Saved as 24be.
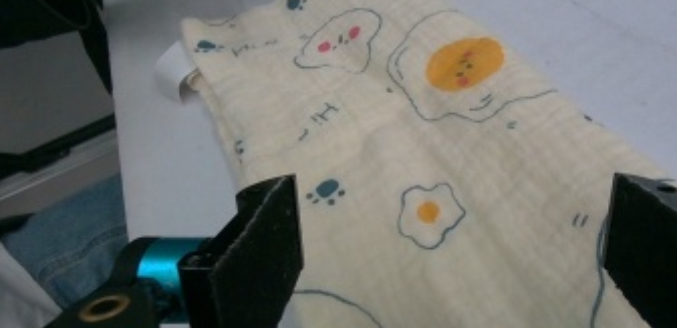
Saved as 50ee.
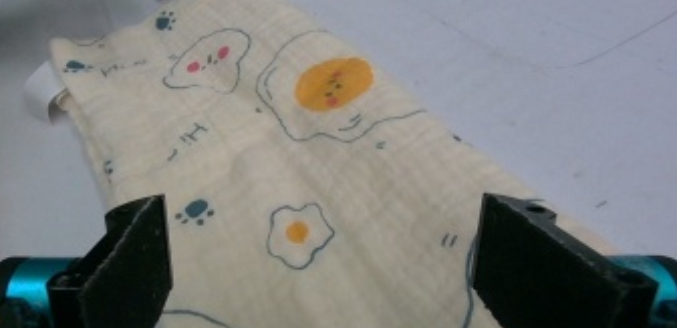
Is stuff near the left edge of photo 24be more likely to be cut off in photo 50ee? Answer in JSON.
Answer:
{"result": "yes"}
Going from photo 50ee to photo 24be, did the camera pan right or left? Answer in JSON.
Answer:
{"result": "left"}
